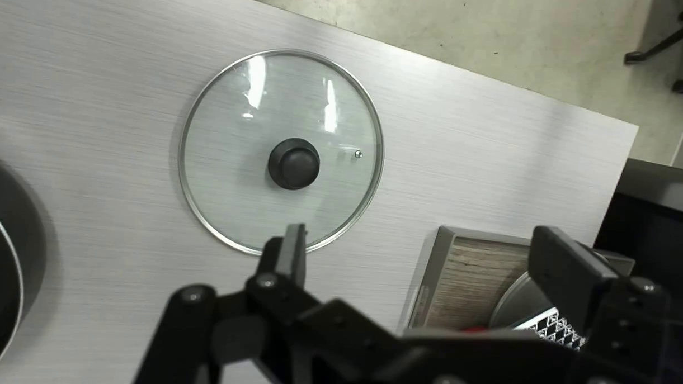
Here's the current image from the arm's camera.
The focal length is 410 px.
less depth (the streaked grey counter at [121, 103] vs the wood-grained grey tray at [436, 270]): The streaked grey counter
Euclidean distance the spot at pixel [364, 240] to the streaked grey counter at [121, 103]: 331 mm
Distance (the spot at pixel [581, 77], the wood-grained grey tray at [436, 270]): 1878 mm
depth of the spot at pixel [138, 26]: 406 mm
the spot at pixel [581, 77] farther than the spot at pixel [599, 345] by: 1929 mm
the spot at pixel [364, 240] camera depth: 558 mm
